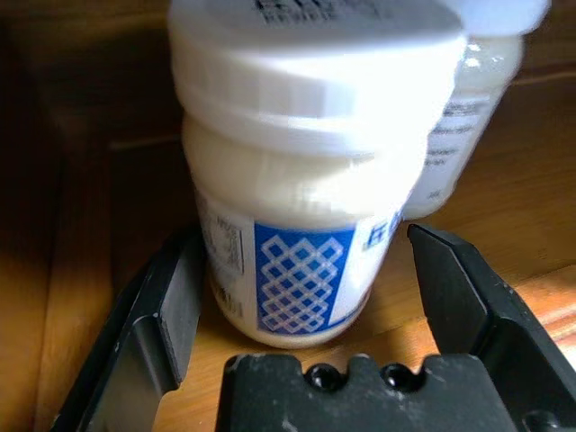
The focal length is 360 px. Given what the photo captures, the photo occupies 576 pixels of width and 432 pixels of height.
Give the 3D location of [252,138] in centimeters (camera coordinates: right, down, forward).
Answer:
(-0.6, -1.4, 6.1)

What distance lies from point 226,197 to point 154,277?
0.025m

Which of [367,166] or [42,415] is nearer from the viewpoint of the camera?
[367,166]

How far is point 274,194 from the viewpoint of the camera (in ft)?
0.222

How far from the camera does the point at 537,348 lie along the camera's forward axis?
6.5cm

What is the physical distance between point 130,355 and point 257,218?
1.39 inches

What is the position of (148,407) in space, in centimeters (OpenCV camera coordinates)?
(-2.9, 3.9, 7.3)

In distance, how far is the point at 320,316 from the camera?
0.099 meters

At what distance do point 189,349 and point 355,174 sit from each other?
0.058m

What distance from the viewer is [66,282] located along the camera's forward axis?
0.125 m

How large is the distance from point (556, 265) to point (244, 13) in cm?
15.3

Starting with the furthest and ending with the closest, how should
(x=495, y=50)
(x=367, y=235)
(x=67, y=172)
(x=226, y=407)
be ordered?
(x=67, y=172) → (x=495, y=50) → (x=367, y=235) → (x=226, y=407)

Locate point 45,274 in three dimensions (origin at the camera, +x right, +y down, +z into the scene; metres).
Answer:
(-0.085, 0.020, 0.122)

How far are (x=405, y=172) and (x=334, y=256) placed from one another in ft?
0.079

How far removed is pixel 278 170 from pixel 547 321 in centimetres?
12.0

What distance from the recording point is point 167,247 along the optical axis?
88mm

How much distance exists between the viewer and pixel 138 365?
0.068m

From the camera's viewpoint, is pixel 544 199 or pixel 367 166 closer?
pixel 367 166

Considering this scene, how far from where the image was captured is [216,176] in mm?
71

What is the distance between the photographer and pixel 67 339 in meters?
0.111

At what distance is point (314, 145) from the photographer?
0.060 meters

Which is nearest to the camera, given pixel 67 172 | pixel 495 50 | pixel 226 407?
pixel 226 407

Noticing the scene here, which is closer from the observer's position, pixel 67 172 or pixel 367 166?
pixel 367 166
